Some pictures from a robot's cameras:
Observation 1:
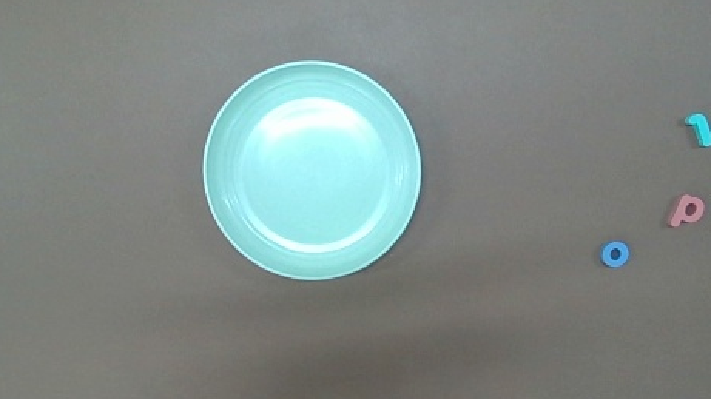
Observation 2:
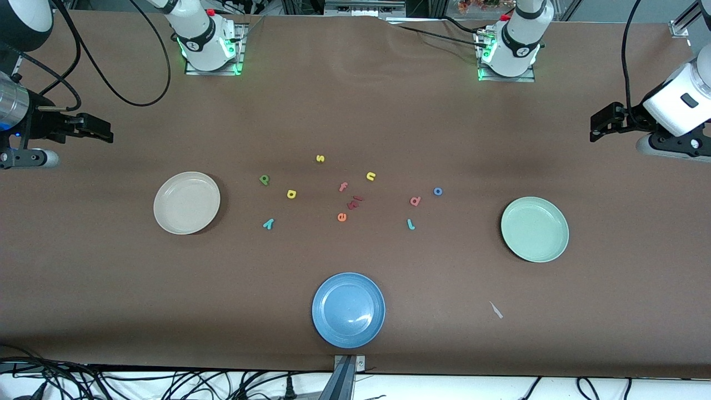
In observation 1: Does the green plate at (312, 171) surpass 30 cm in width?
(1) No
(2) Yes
1
